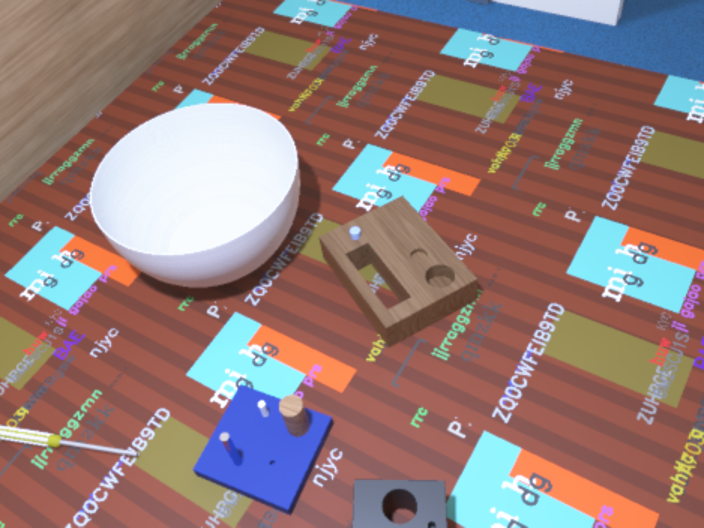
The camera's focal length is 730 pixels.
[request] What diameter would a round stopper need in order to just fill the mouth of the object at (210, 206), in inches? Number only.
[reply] 7.8
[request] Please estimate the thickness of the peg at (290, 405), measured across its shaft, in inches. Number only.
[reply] 0.8
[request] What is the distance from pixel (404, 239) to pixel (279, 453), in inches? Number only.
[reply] 9.2
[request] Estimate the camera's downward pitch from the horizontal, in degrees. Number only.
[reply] 52
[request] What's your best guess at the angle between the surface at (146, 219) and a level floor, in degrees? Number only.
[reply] 54
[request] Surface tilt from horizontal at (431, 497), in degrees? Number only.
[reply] 0
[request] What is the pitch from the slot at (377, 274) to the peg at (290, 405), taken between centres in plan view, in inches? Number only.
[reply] 6.1
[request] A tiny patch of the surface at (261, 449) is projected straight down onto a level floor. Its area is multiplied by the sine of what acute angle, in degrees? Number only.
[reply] 90
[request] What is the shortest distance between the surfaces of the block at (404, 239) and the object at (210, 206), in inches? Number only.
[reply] 1.2
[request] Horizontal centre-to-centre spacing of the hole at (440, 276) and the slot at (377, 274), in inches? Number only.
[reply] 2.3
